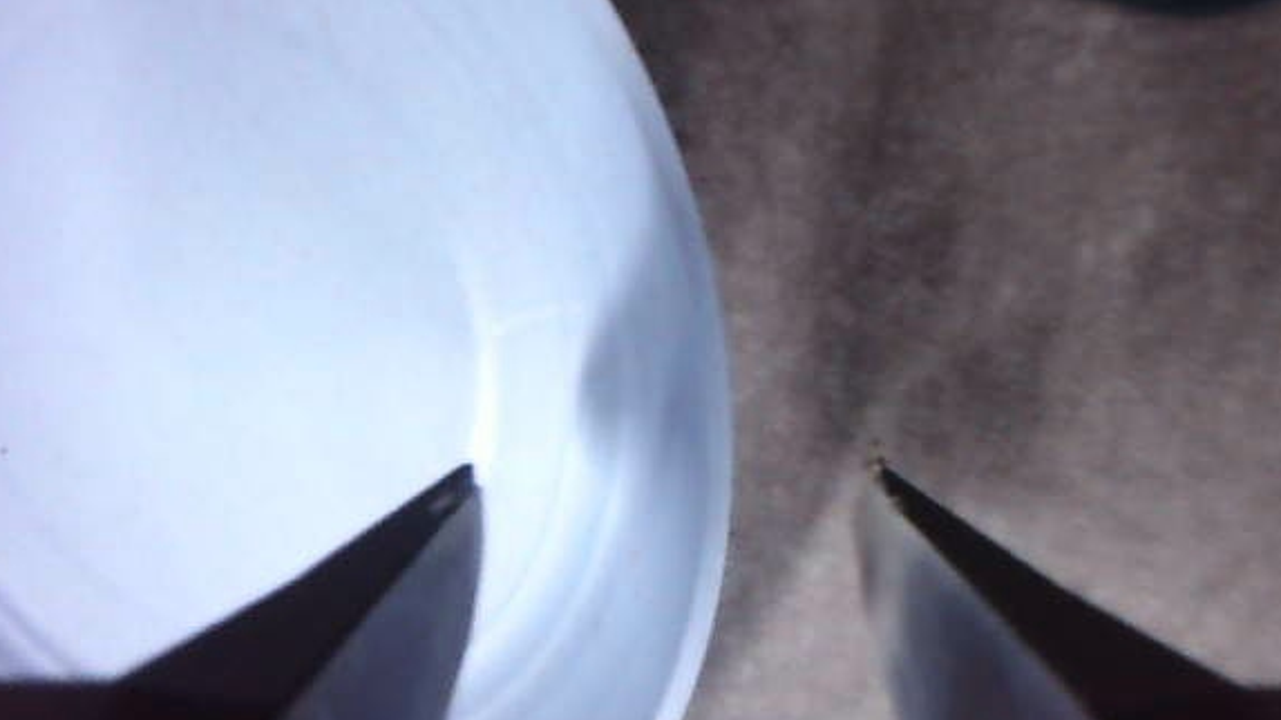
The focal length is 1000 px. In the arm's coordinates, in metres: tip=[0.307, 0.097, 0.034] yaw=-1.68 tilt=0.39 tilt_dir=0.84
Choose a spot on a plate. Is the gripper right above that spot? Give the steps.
Plate: at (323, 220)
Where the gripper would land: (704, 507)
Error right in the image ~ -0.062 m
Error up in the image ~ 0.035 m
Image right, in the arm's axes = (cos(yaw), sin(yaw)) = (cos(-1.68), sin(-1.68)) = (-0.109, -0.994)
Image up, in the arm's axes = (-sin(yaw), cos(yaw)) = (0.994, -0.109)
Move = error right * image right + error up * image up = -0.062 * (-0.109, -0.994) + 0.035 * (0.994, -0.109) = (0.042, 0.058) m
New position = tip + move = (0.307, 0.097) + (0.042, 0.058) = (0.349, 0.155) m
Length of the move = sqrt(0.042**2 + 0.058**2) = 0.072 m
Lined up (within 0.02 m)? 0.072 >= 0.02, so no
